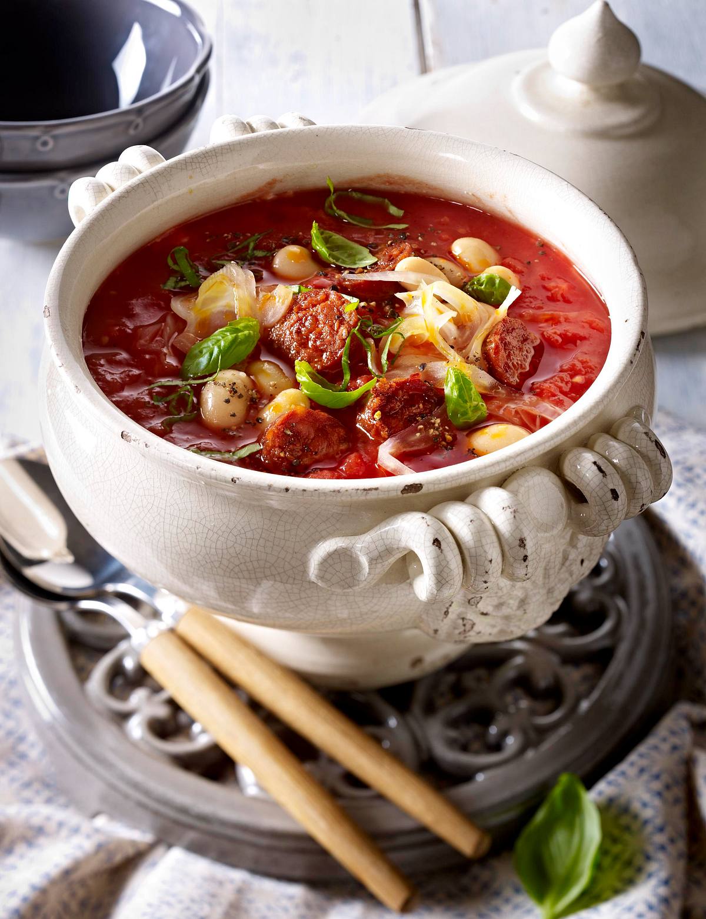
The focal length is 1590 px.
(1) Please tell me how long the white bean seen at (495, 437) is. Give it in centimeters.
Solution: 2.0 centimetres
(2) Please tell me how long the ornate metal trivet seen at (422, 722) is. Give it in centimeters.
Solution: 24.1 centimetres
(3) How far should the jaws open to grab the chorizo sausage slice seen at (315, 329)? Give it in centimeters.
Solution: 3.1 centimetres
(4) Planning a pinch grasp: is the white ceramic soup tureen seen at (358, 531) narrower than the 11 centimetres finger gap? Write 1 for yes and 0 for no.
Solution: 0
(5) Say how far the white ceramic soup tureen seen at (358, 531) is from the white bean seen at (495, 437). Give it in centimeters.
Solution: 6.0 centimetres
